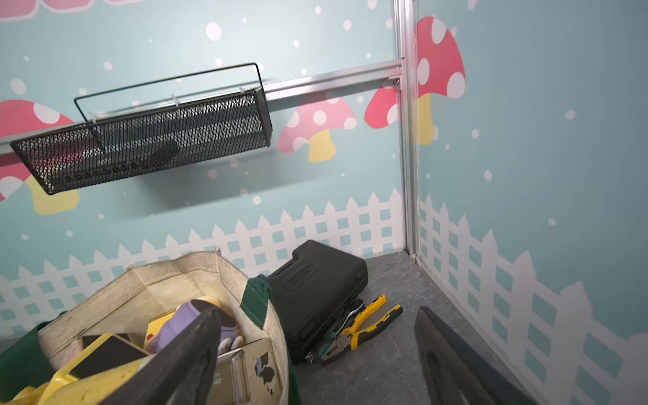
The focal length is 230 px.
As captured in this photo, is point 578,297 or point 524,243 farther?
point 524,243

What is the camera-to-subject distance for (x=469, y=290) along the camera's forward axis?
17.72 inches

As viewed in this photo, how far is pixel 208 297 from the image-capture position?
313 mm

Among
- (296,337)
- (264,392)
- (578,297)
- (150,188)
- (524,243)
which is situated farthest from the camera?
(150,188)

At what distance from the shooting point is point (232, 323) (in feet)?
0.873

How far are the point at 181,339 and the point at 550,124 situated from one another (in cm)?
36.4

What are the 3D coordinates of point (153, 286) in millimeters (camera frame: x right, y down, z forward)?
(-223, 113, 305)

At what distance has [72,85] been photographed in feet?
1.525

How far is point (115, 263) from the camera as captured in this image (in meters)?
0.590

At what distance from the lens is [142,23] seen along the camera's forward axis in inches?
17.58

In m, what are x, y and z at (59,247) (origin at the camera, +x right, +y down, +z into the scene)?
(-0.646, 0.118, 0.563)

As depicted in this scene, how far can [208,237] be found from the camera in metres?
0.595

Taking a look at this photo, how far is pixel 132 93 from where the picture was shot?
0.477 meters

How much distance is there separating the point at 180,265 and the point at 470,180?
1.529 ft

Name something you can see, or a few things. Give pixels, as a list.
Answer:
- purple sharpener (182,322)

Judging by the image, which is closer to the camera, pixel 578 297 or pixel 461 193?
pixel 578 297

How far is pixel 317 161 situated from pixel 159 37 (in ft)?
1.319

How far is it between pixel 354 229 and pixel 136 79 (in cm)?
59.2
